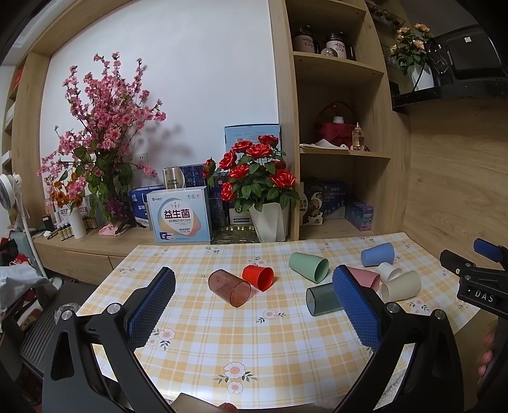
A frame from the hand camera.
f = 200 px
Q: Looking at the red cup at <260, 277>, how wide is it? Give it in inches. No need to be exact.
A: Close to 2 inches.
Q: Checking: how far is the red cup at <260, 277> from my camera right now? Give it in inches. No need to be exact.
A: Looks like 20 inches.
Q: What is the depth value of the green cup at <313, 267>? Give it in inches. No need to be exact.
A: Around 19 inches.
Q: The red cup at <260, 277>, length end to end? Give it in inches. No need to be exact.
A: It measures roughly 3 inches.
